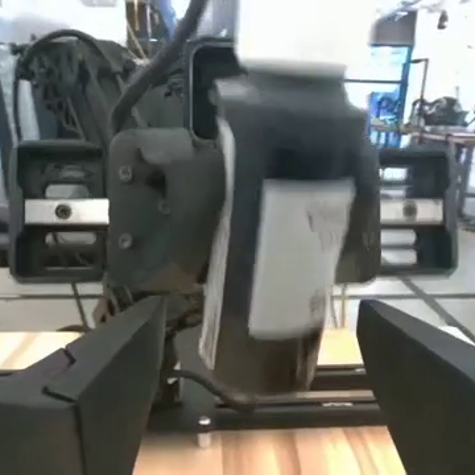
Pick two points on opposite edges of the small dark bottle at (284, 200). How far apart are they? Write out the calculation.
Actual size ≈ 7.8 cm
Edges: (272, 393), (293, 75)
Apparent size = sqrt((293 - 272)^2 + (393 - 75)^2) = 319 px
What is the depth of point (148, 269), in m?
0.152
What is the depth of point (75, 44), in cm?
35.7
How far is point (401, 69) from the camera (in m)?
4.550
